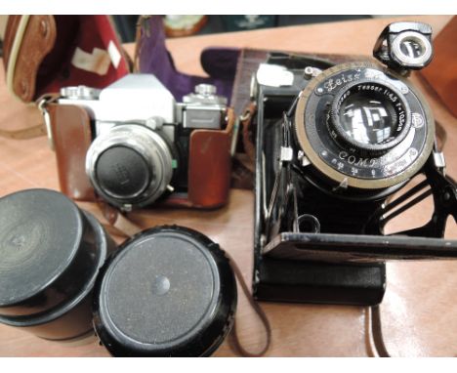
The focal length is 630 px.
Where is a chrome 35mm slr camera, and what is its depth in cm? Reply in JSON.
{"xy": [142, 145], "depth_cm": 39.8}
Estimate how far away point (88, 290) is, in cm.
37.4
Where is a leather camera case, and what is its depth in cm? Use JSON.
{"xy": [197, 174], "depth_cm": 43.4}
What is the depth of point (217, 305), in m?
0.35
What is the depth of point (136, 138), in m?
0.40
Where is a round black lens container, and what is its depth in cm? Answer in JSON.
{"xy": [165, 296], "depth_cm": 35.9}
